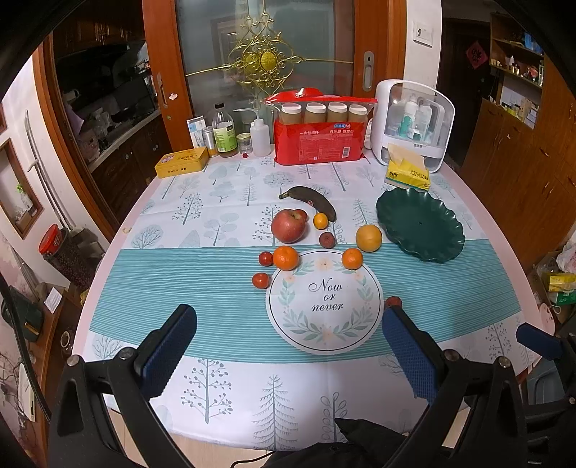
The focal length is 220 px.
For a two-finger grasp, how wide is the red apple at 288,225? [mm] A rough figure will do.
63 mm

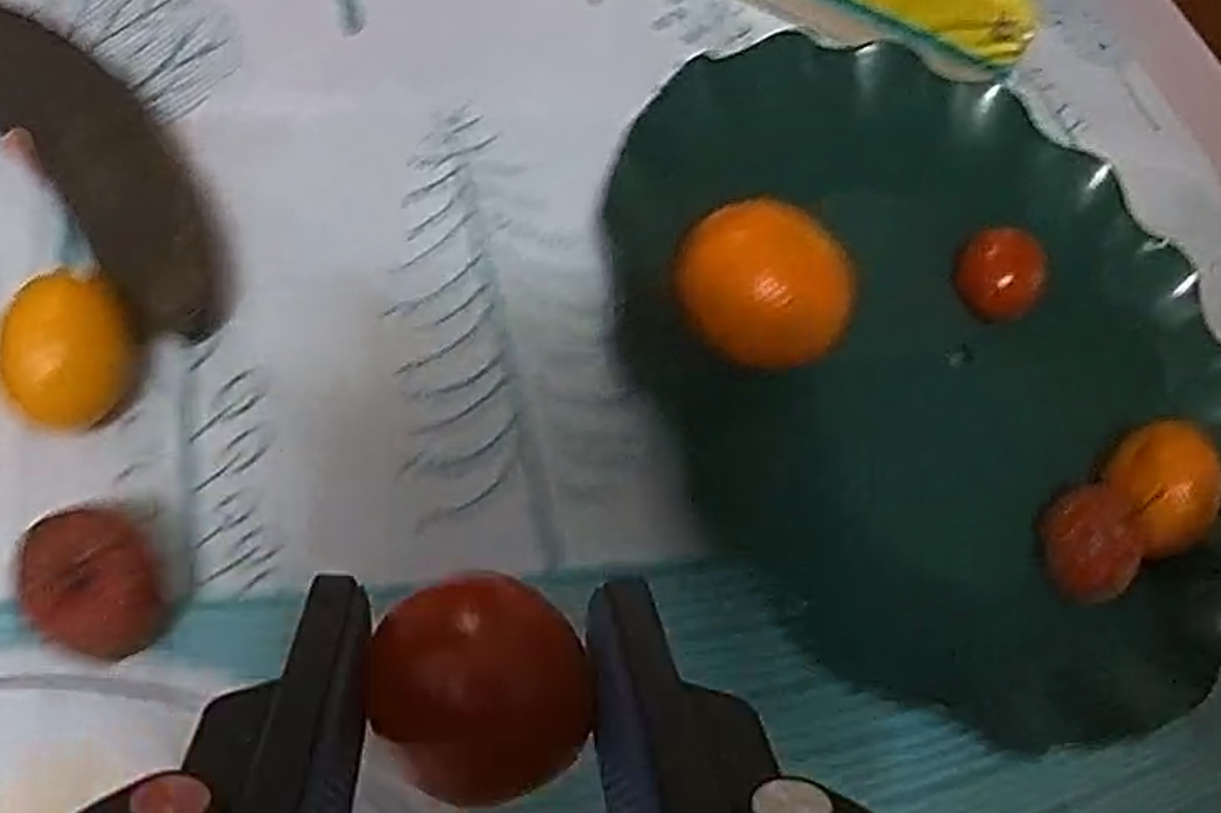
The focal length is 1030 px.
For a two-finger grasp, how wide is the tomato at 481,693? [mm] A rough figure will do.
24 mm

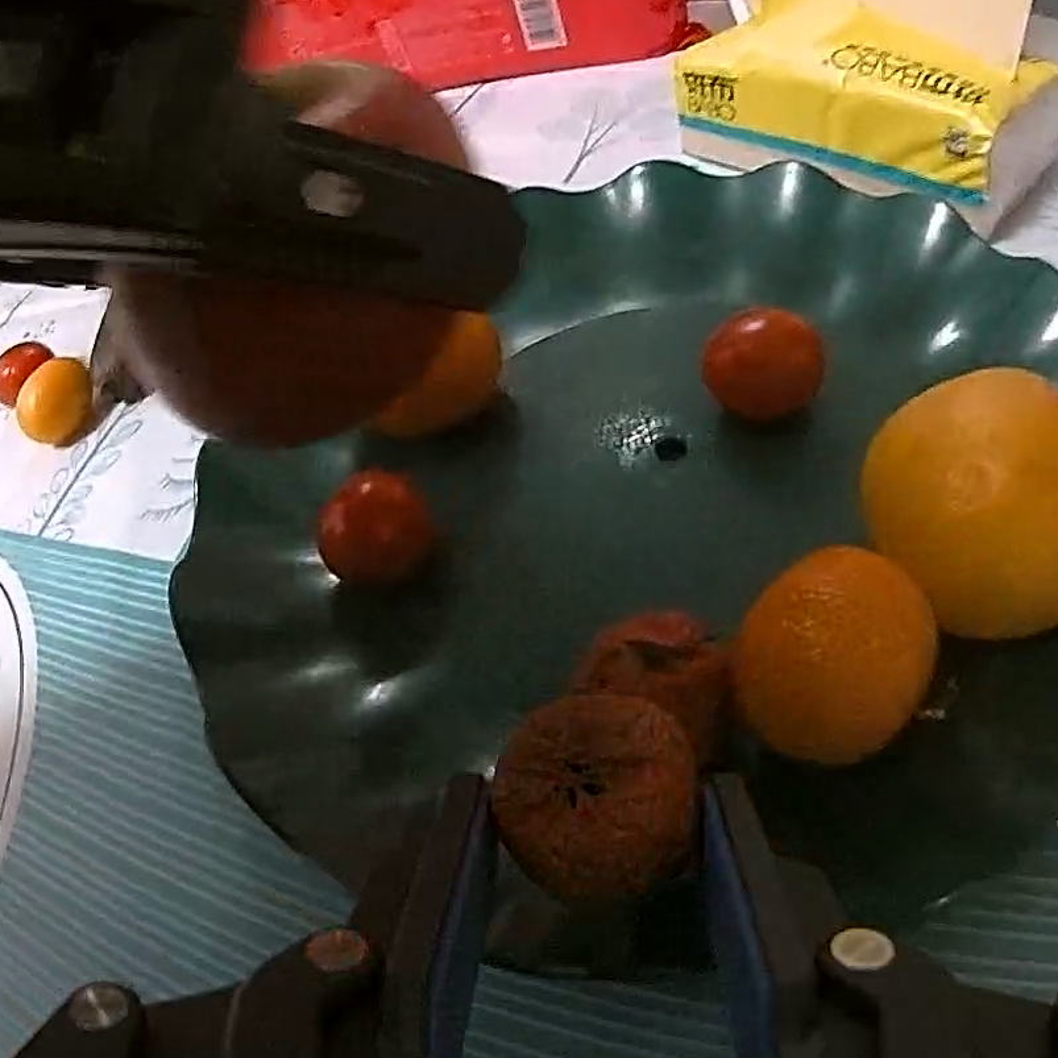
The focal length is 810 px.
For a two-finger grasp, how wide is the wrinkled brown fruit at 594,783? [mm] A rough figure will do.
28 mm

